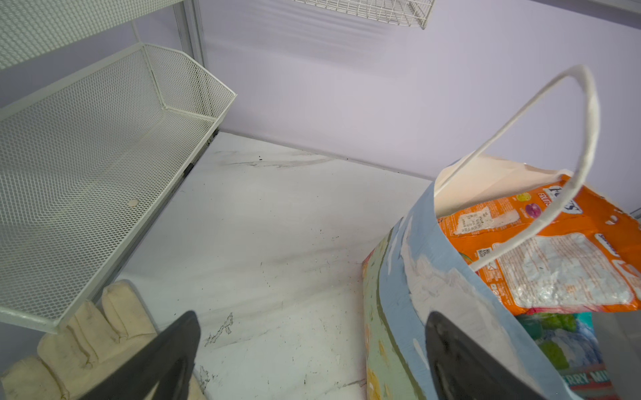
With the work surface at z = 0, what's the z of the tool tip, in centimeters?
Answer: 27.2cm
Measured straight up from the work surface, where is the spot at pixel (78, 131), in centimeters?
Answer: 18.4cm
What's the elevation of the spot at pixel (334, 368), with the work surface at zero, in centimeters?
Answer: 0.0cm
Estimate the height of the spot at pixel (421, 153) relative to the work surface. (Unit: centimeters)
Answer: 4.9cm
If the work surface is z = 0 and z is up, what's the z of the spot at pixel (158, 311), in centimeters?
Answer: 0.0cm
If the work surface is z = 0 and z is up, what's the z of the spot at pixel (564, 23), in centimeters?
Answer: 33.6cm
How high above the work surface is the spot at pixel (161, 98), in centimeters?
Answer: 15.5cm
